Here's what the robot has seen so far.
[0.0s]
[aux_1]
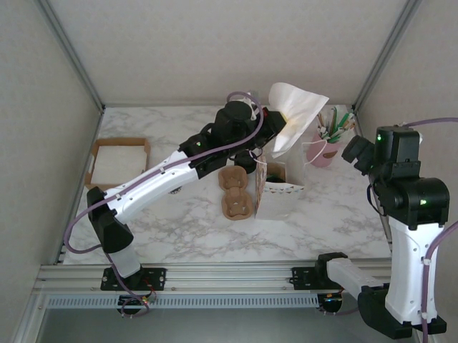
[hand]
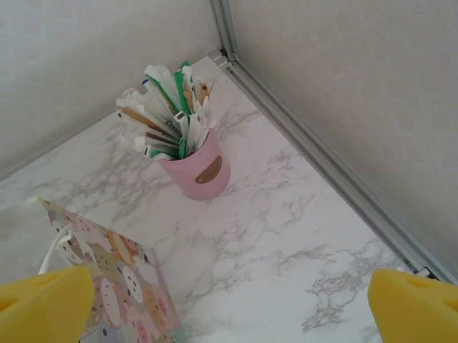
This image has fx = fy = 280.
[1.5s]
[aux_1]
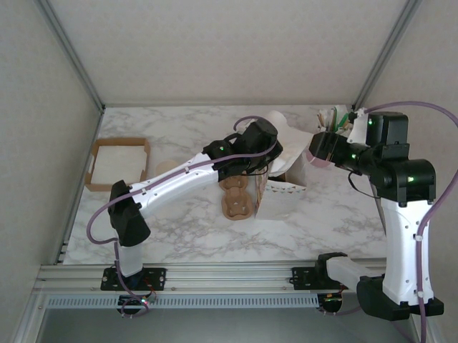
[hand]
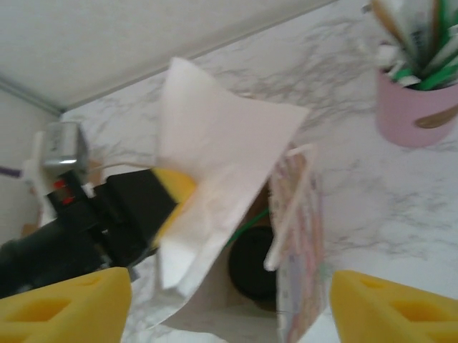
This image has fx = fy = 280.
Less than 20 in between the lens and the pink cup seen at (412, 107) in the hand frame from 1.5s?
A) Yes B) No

A

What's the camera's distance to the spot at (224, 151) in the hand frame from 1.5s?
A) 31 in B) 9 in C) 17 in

B

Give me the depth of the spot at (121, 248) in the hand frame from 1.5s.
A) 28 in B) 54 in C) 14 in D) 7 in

D

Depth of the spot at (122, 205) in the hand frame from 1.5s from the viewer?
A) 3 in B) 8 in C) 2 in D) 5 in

B

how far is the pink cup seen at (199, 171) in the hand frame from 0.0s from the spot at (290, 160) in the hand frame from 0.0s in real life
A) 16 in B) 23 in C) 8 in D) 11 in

C

